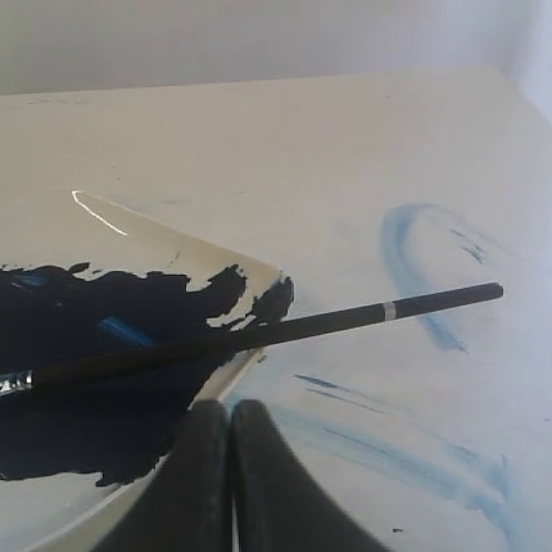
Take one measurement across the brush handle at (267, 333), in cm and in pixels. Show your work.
Actual size ≈ 28.0 cm
Edges: (32, 381), (500, 287)
Size in pixels = √((500 - 32)² + (381 - 287)²) = 477 px
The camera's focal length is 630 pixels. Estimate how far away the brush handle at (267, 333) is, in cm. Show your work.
Distance from the camera = focal length · actual size / size in pixels = 630 · 28.0 / 477 = 37.0 cm
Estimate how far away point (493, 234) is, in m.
0.44
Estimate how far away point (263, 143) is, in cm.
57.3
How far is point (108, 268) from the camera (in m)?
0.43
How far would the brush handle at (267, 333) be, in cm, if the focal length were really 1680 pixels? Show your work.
Distance from the camera = focal length · actual size / size in pixels = 1680 · 28.0 / 477 = 98.6 cm
